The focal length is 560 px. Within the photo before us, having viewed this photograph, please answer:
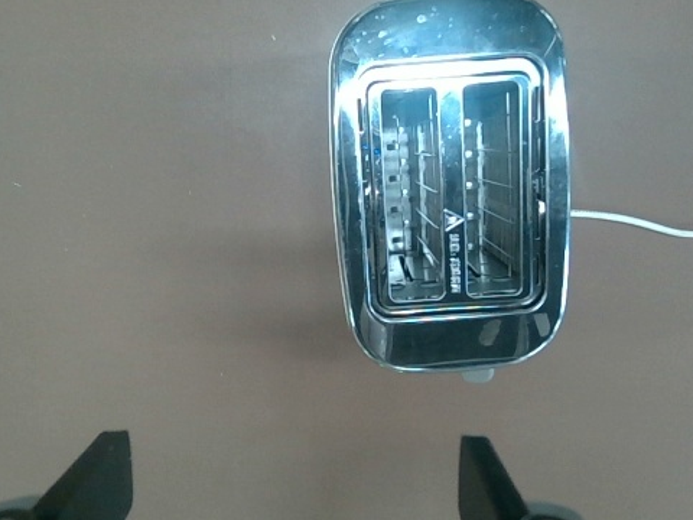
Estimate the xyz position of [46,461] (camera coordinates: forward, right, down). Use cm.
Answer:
(60.5, -32.6, 22.0)

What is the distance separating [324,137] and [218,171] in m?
0.108

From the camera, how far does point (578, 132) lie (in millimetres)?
533

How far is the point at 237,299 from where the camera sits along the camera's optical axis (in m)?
0.568

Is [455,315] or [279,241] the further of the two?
[279,241]

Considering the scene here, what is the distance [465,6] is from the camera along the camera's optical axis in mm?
339

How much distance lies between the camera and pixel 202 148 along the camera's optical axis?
1.762ft

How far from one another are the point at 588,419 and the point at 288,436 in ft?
1.040

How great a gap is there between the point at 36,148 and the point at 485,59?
1.426ft

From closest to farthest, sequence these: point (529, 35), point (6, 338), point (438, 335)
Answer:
point (529, 35), point (438, 335), point (6, 338)

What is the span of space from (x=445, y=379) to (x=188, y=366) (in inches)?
10.54

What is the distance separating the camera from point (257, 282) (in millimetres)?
564

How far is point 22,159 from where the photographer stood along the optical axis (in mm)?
538

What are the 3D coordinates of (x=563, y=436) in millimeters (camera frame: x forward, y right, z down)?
(597, 230, 187)

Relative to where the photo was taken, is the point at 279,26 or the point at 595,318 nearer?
the point at 279,26

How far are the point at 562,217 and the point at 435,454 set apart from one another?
1.101 ft

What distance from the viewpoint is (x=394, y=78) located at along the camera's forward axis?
34.9 cm

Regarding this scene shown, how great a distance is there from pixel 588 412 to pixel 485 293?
0.967 feet

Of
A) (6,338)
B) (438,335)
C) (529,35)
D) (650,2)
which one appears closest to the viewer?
(529,35)

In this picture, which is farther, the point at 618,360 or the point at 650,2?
the point at 618,360

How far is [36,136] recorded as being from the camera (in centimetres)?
53.4

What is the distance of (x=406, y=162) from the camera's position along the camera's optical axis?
0.401 m

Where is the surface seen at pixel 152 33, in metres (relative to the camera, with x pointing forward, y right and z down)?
(0.516, -0.183, -0.213)
